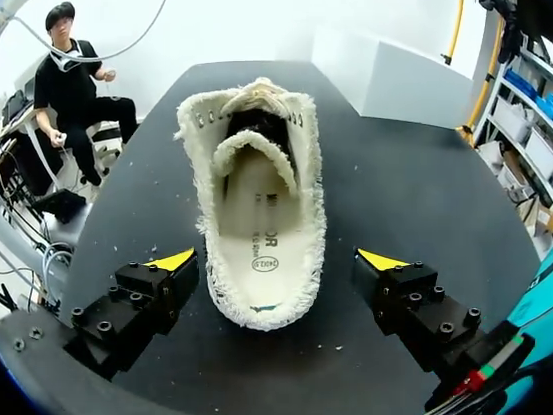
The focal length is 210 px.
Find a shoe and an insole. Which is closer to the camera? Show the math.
Shoe: at (249, 200), depth: about 16.4 cm
Insole: at (262, 242), depth: about 14.2 cm
Depths: 14.2 < 16.4
Closer to the camera: insole
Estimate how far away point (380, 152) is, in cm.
26.9
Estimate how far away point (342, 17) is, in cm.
109.9
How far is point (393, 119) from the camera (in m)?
0.351
